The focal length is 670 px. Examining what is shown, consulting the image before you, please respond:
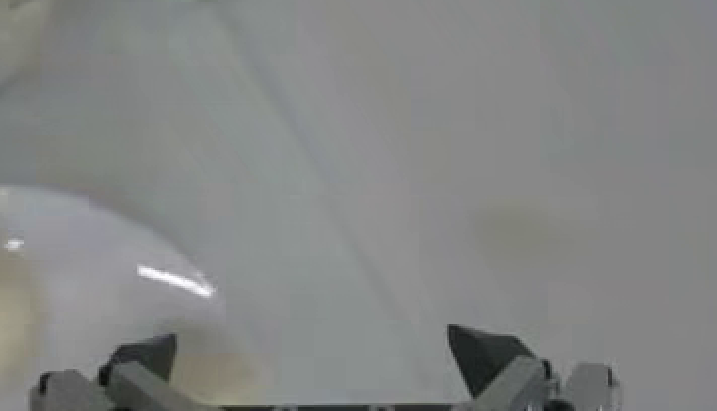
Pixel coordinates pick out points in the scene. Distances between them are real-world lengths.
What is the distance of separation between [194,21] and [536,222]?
36.7 centimetres

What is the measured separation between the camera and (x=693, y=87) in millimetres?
434

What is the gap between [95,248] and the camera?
1.338 ft

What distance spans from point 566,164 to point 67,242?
344mm

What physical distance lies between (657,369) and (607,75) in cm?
20.8

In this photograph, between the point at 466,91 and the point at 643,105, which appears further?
the point at 466,91

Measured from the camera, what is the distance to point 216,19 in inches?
25.39

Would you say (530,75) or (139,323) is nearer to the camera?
(139,323)

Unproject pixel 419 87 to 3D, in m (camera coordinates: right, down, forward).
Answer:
(0.048, -0.094, 0.538)

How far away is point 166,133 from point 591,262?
1.112ft

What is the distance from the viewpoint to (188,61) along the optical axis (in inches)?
23.30

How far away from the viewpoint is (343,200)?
607mm

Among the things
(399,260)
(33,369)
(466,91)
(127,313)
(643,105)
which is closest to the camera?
(33,369)

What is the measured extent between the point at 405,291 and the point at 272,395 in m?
0.17

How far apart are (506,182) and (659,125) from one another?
11.2 cm

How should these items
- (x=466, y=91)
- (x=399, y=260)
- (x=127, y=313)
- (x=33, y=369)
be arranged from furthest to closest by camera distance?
(x=399, y=260) → (x=466, y=91) → (x=127, y=313) → (x=33, y=369)

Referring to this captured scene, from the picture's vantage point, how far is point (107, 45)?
0.54 metres

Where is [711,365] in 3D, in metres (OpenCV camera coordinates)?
(0.233, 0.106, 0.468)

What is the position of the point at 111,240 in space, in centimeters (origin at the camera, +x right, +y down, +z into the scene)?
(-16.0, 2.3, 41.6)

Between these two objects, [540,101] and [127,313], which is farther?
[540,101]

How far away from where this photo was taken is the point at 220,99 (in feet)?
1.95

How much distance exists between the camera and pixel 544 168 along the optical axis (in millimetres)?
497

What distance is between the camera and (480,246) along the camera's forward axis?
1.777 feet
